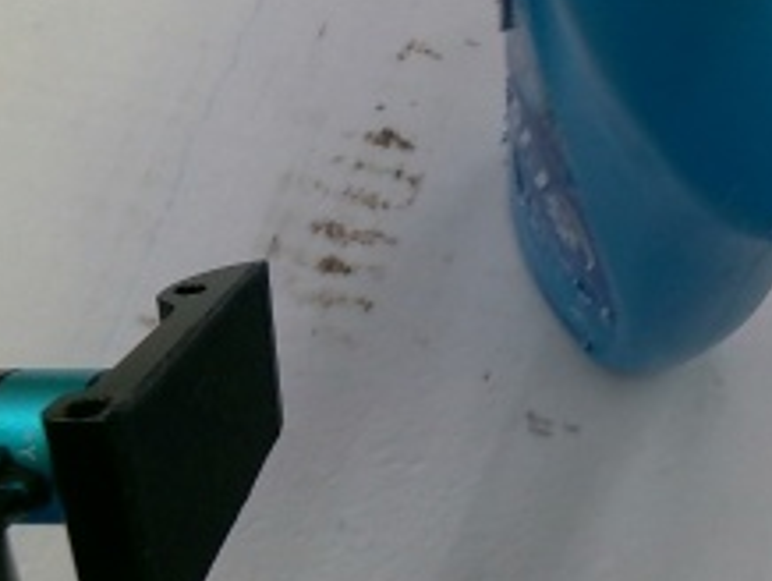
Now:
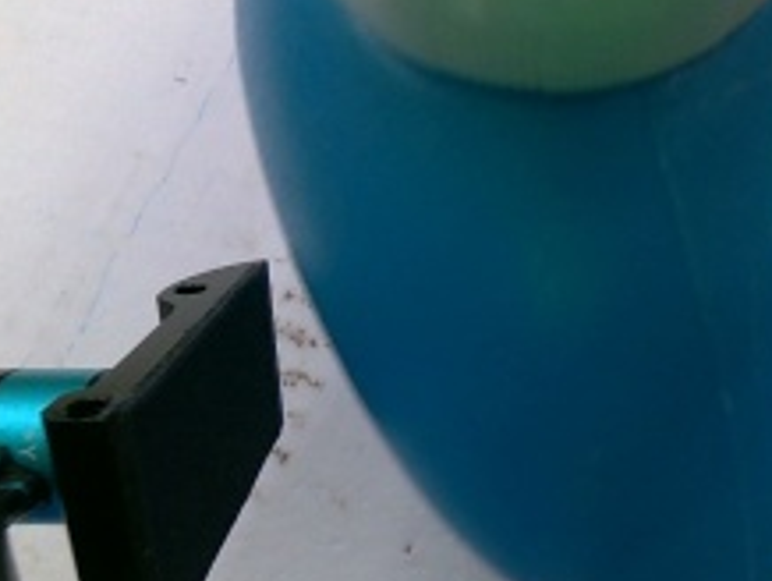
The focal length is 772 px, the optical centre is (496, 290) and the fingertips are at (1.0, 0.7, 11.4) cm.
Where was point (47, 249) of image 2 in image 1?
[126, 136]
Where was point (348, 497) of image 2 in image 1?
[430, 336]
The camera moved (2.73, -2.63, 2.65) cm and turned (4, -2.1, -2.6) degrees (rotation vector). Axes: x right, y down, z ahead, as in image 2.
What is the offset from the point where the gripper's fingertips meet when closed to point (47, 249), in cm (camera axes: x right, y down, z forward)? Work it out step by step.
Match in image 1: (126, 136)
Lens distortion: small
Without the rotation = (126, 136) rotated by (-4, 2.1, 2.6) degrees = (170, 178)
Parallax in x = 170 - 47 = 123 px
Pixels from centre = 170 - 496 = -326 px
Depth = (focal length · move right - pixels from centre · move ahead) / parallax = (772 · 2.73 - (-326) · 2.65) / 123 = (2107.56 - (-863.9)) / 123 = 2971.46 / 123 = 24.2 cm
Right of the camera = (x - centre x) · depth / focal length = (47 - 496) · 24.2 / 772 = -14.1 cm
Down from the camera = (y - centre y) · depth / focal length = (249 - 290) · 24.2 / 772 = -1.3 cm
From the fingertips = (right, down, depth) - fingertips = (-14.1, -1.3, 24.2) - (1.0, 0.7, 11.4) = (-15.1, -2.0, 12.8) cm
Would the fingertips close on that exact spot? no
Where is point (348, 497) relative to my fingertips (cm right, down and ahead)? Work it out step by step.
Match in image 1: (430, 336)
Lens distortion: small
Without the rotation = (430, 336) rotated by (-4, 2.1, 2.6) degrees = (455, 388)
Parallax in y = 388 - 497 = -109 px
Pixels from centre = 388 - 290 = 98 px
Depth = (focal length · move down - pixels from centre · move ahead) / parallax = (772 · (-2.63) - 98 · 2.65) / (-109) = (-2030.36 - 259.7) / (-109) = -2290.06 / (-109) = 21.0 cm
Right of the camera = (x - centre x) · depth / focal length = (348 - 496) · 21.0 / 772 = -4.0 cm
Down from the camera = (y - centre y) · depth / focal length = (497 - 290) · 21.0 / 772 = 5.6 cm
From the fingertips = (right, down, depth) - fingertips = (-4.0, 5.6, 21.0) - (1.0, 0.7, 11.4) = (-5.0, 4.9, 9.6) cm
Would the fingertips close on that exact spot? no
